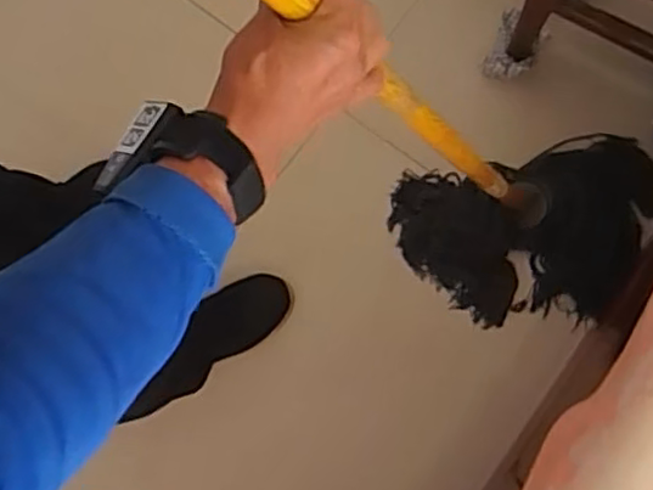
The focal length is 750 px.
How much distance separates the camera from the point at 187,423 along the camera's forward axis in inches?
52.68

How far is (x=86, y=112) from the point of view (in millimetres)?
1634

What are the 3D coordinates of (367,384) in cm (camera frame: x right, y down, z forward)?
(7.2, 22.7, 126.7)

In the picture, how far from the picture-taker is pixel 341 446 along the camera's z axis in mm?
1278

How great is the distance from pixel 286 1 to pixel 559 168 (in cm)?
91.0

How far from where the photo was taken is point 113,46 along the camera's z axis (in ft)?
5.190

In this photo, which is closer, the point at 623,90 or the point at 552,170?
the point at 552,170

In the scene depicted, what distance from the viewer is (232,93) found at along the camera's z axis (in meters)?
0.416

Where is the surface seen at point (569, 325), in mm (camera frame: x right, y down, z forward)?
(390, 128, 1185)

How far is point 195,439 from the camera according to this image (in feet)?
4.355

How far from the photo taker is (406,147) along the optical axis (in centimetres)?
124.3

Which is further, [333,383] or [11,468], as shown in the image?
[333,383]

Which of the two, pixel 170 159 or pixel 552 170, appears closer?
pixel 170 159

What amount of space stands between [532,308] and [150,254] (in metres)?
0.930

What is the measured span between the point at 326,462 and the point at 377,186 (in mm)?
459

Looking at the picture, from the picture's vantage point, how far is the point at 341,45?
0.430 m

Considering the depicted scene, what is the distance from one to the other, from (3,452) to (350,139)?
983 mm

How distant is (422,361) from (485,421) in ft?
0.445

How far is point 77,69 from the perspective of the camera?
1604 mm

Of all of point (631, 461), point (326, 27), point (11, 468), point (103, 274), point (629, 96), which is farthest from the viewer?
point (629, 96)

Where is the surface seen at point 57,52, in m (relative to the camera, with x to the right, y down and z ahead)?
(-0.555, -0.403, 1.590)

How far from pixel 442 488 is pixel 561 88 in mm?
883

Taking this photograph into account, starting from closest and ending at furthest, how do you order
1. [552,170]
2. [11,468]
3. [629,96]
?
[11,468] < [552,170] < [629,96]
